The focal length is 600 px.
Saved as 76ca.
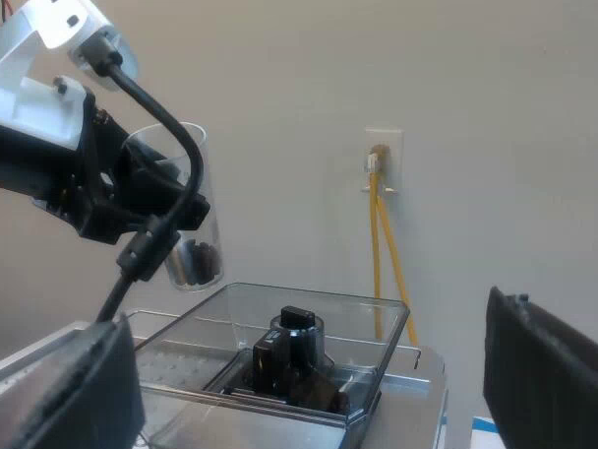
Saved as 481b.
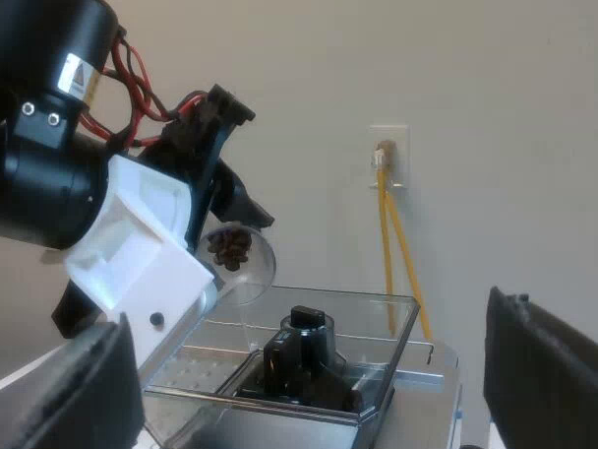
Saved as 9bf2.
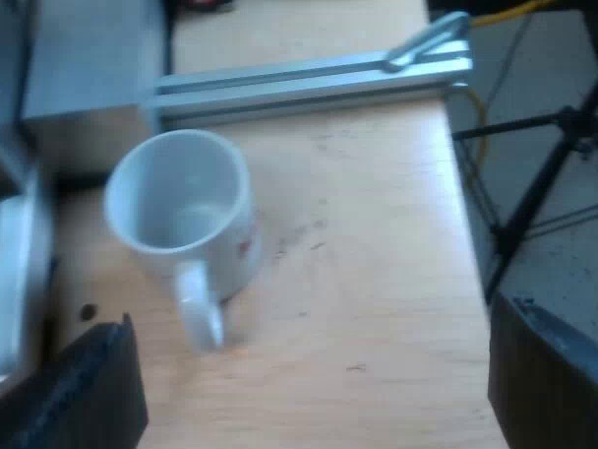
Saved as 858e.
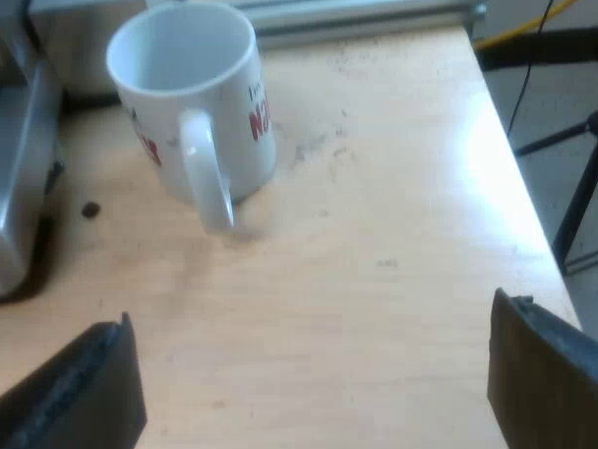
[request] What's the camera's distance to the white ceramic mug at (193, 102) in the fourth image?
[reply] 12.1 in, roughly.
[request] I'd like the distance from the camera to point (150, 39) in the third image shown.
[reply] Depth: 18.2 in.
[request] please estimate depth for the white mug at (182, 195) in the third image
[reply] 16.4 in.
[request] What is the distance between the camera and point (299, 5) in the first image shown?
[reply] Roughly 41.9 in from the viewpoint.
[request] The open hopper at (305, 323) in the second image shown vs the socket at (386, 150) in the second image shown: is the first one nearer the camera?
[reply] Yep
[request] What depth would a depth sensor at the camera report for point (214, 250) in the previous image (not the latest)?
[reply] It's roughly 13.8 in from the lens.
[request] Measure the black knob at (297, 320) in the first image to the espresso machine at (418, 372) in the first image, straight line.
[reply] They're about 4.4 in apart.
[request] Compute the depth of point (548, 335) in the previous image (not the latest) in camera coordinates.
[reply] About 3.5 in from the camera.
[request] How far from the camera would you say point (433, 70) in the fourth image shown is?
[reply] Roughly 17.2 in.
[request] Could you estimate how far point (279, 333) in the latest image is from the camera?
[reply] About 12.6 in.
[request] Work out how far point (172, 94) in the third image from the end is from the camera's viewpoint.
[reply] Roughly 46.7 in from the viewpoint.
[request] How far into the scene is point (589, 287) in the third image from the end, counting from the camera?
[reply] It's 39.7 in away.
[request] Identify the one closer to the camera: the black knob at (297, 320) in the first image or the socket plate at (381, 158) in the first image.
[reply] Should be the black knob.
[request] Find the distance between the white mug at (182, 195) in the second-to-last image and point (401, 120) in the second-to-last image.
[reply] Around 7.3 in.
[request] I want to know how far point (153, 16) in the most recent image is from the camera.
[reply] About 13.8 in from the camera.
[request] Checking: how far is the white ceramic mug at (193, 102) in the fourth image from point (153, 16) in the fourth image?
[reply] It comes to 3.1 in.
